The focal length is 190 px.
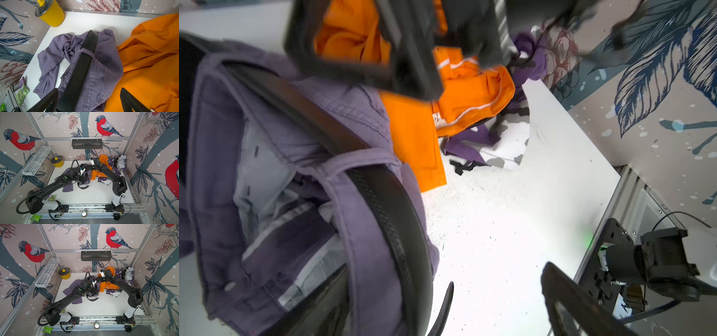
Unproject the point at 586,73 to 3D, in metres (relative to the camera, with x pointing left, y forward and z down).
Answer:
(-0.382, 0.515, -0.234)

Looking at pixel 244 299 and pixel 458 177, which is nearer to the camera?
pixel 244 299

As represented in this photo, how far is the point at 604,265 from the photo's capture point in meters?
0.366

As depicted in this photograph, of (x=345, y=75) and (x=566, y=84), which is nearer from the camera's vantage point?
(x=345, y=75)

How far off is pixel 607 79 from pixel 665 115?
0.479ft

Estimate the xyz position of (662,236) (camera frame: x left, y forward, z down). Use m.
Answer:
(-0.339, 0.297, 0.106)

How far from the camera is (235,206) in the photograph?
0.185 metres

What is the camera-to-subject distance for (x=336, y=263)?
189mm

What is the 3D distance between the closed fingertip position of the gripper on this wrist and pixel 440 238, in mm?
207

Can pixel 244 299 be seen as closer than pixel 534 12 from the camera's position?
No

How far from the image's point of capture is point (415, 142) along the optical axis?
0.286m

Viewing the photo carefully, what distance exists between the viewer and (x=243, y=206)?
0.617 ft

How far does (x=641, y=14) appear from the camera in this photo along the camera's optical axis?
1.288 feet

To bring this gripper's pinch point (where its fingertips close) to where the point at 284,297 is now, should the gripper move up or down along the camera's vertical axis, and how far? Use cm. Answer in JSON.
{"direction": "down", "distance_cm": 6.3}

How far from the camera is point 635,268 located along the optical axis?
321mm

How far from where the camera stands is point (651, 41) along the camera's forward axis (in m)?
0.400

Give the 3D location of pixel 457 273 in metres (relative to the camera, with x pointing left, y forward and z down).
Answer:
(-0.017, 0.285, 0.154)

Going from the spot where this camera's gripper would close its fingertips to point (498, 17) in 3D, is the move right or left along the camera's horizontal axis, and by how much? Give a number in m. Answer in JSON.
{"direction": "right", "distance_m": 0.019}

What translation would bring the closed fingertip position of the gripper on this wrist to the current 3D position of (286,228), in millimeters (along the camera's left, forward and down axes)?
(162, 95, 9)

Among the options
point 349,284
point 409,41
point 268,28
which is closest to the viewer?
point 409,41

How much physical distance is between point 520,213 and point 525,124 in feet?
0.556

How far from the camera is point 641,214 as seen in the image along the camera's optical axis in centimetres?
48.5

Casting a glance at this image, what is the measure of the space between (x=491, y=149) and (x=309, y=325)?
1.066 feet

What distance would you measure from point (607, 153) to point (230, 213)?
807 millimetres

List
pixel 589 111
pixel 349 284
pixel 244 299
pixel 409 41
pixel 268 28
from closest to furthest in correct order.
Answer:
1. pixel 409 41
2. pixel 349 284
3. pixel 244 299
4. pixel 268 28
5. pixel 589 111

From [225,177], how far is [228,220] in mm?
38

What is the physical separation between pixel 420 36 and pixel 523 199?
366 mm
